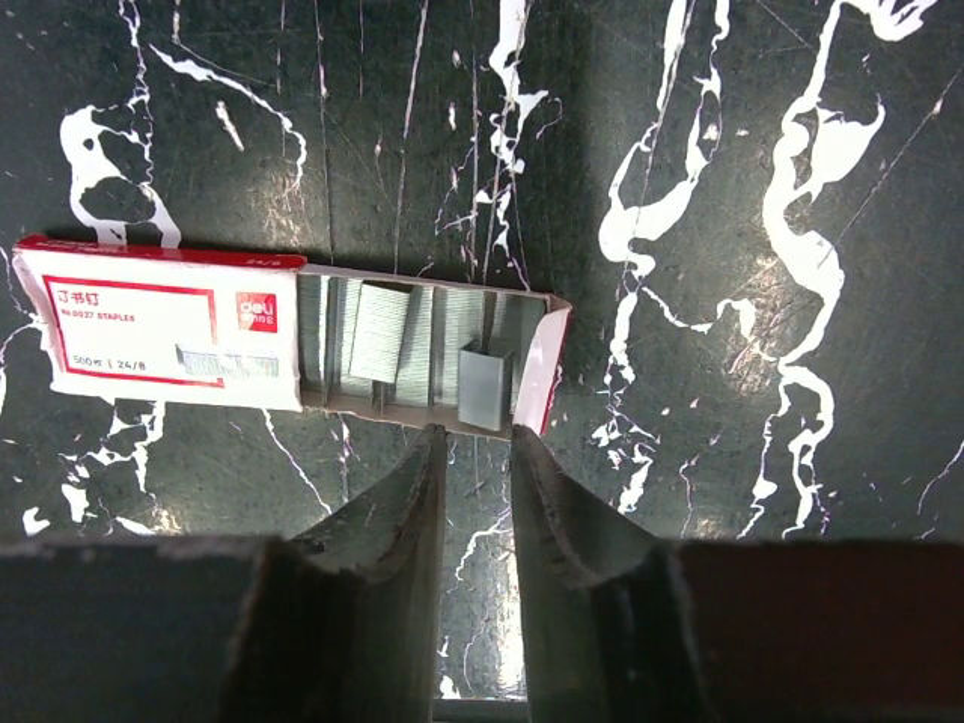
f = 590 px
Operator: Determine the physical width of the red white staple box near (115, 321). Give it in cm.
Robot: To grasp the red white staple box near (115, 321), the gripper must open about 4.0 cm.
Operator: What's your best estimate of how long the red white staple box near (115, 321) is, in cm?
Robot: The longest visible dimension of the red white staple box near (115, 321) is 6.4 cm.
